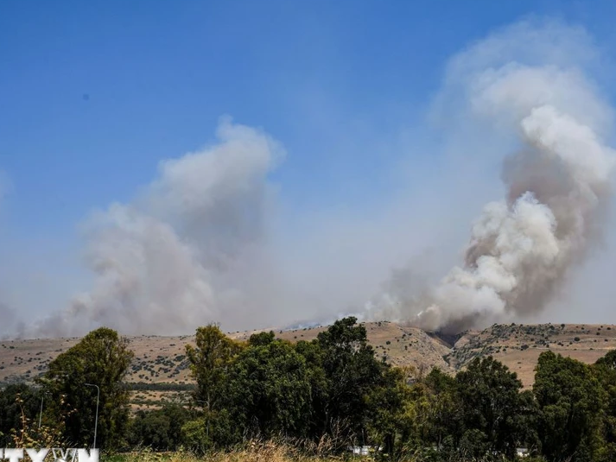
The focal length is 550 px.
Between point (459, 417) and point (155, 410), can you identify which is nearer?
point (459, 417)

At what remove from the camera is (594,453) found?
4101 centimetres

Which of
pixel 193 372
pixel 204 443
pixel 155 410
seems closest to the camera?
pixel 204 443

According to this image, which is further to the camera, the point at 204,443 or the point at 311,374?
the point at 311,374

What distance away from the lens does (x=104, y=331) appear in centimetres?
4233

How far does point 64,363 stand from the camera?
1585 inches

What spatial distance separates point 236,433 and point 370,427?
26.6 feet

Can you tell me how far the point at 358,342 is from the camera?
124ft

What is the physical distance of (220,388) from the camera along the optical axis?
38064 mm

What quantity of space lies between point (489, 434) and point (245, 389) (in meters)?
16.3

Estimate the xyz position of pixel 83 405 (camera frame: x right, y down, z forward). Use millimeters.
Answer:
(-15107, 11863, 39335)

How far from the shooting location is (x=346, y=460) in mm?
15118

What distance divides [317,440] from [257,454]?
2509cm

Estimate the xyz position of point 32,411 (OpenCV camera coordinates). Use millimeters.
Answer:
(-20401, 13494, 43607)

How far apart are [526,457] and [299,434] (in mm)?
13617

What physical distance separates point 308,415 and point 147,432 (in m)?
28.5

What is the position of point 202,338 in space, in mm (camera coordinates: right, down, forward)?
(-8568, 8935, 46789)

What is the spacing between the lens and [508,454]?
3578 centimetres

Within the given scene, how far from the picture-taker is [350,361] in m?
35.9

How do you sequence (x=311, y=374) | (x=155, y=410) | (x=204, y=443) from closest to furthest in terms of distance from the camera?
(x=204, y=443) < (x=311, y=374) < (x=155, y=410)

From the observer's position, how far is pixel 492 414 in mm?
36287

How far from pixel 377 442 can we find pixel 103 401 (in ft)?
63.7

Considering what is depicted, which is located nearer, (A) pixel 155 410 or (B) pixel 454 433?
(B) pixel 454 433
